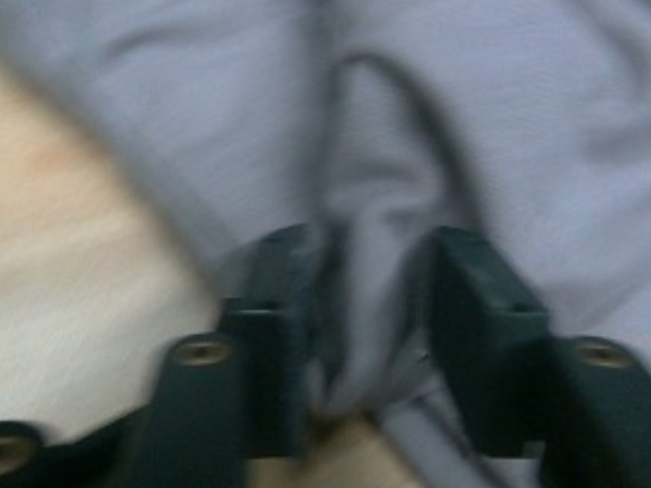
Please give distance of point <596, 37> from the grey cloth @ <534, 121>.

Roughly 5.9 cm.

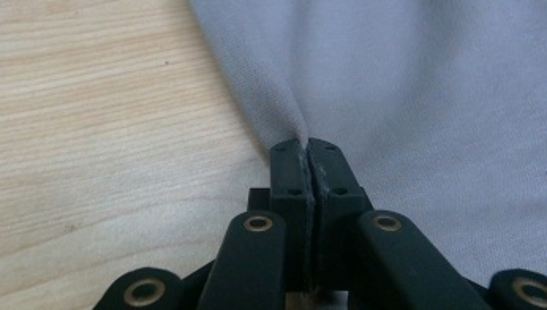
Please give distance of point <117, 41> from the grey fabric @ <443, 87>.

Roughly 12.8 cm.

